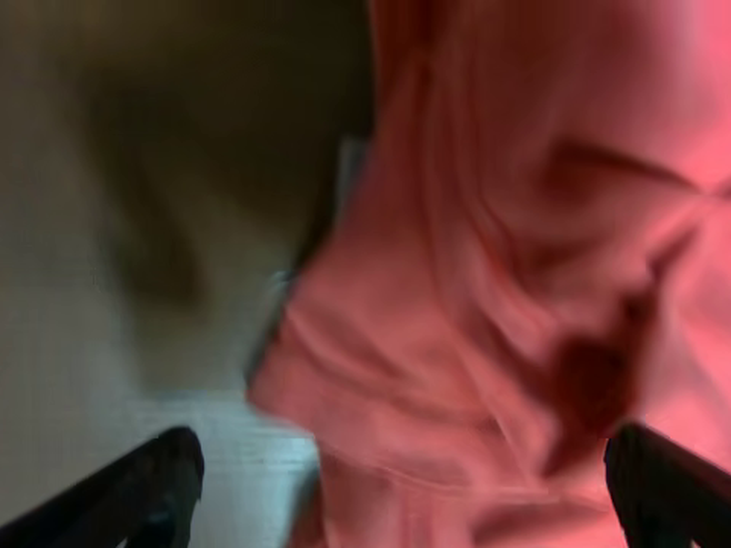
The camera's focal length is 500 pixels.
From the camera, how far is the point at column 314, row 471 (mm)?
That's 142 millimeters.
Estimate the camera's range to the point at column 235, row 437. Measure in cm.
The camera is 13.6 centimeters from the point at column 235, row 437.
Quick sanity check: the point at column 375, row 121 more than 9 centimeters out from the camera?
yes
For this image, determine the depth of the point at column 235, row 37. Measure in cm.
11.2 centimeters from the camera.
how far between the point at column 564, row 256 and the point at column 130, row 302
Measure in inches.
Somewhere around 4.1 inches.
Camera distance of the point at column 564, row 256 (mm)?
Estimated at 110 millimeters.
